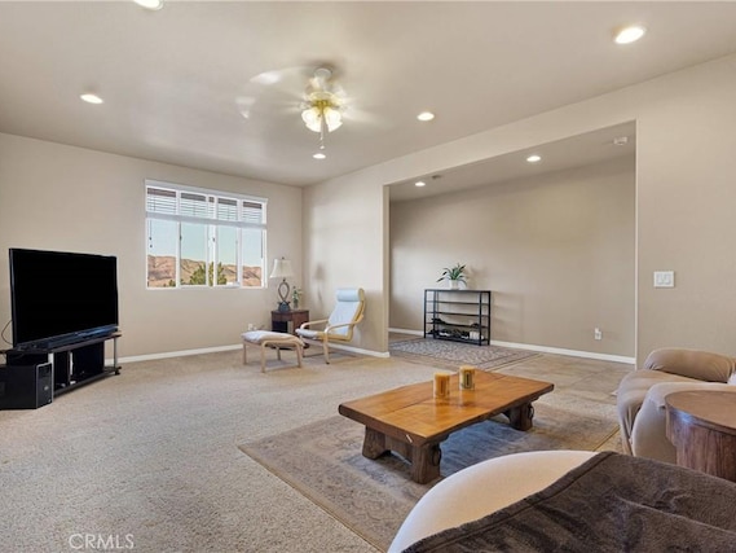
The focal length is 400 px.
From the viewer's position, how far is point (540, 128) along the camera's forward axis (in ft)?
12.2

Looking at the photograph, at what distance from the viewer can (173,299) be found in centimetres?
528

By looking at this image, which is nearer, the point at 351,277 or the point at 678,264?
the point at 678,264

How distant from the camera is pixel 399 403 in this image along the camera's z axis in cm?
233

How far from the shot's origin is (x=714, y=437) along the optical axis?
1.15 m

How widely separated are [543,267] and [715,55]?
3384 millimetres

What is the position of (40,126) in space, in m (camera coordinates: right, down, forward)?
(-3.29, -1.51, 3.93)

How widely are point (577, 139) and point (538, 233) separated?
7.93ft

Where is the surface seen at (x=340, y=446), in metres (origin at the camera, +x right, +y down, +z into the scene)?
(-0.17, 1.04, 2.43)

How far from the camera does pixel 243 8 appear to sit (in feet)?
7.38

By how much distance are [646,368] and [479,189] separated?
4461 millimetres

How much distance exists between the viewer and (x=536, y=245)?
233 inches

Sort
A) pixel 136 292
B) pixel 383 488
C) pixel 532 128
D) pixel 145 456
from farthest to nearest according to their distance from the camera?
1. pixel 136 292
2. pixel 532 128
3. pixel 145 456
4. pixel 383 488

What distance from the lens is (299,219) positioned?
6662mm

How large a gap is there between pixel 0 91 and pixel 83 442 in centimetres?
291

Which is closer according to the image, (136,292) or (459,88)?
(459,88)

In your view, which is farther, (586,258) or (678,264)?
(586,258)

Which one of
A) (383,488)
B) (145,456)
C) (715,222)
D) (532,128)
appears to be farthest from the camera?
(532,128)

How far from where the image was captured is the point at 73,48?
8.58 feet

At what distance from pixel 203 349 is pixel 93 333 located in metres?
1.72

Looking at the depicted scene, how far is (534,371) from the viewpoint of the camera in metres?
4.48

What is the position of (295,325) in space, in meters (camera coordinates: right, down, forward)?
(-1.09, 0.73, 5.91)

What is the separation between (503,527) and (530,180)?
5.86 m
